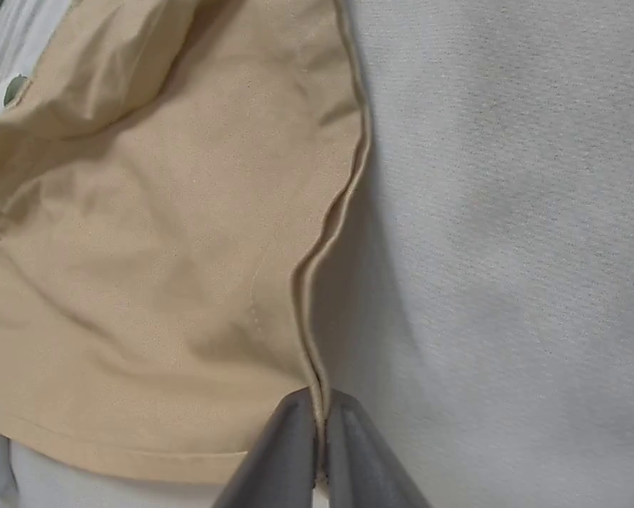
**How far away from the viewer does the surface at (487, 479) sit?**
9.3 cm

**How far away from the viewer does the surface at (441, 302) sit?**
10.3 cm

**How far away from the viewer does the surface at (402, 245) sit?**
11.0 cm

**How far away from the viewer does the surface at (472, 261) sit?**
9.9 cm

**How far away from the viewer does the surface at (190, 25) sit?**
17.0 cm

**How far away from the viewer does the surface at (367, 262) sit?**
11.6 cm

